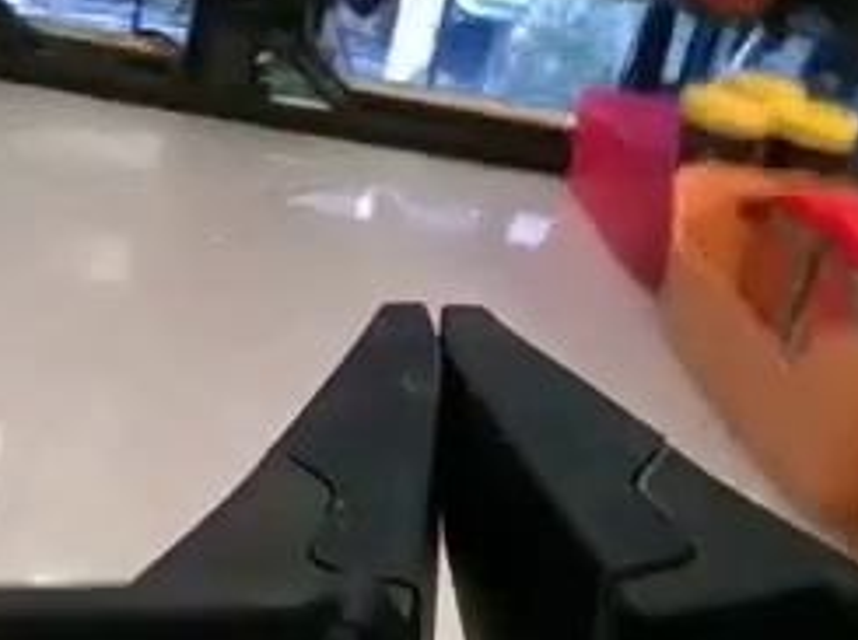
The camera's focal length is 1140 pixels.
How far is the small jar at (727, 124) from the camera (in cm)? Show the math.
Actual size ~ 4.8 cm
Endpoints: (681, 124), (772, 124)
Size in the image = 772 - 681 = 91 px
Distance = focal length * actual size / size in the image = 1140 * 4.8 / 91 = 60.1 cm
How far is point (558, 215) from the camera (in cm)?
72.4
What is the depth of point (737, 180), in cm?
59.4
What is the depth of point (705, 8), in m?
2.587
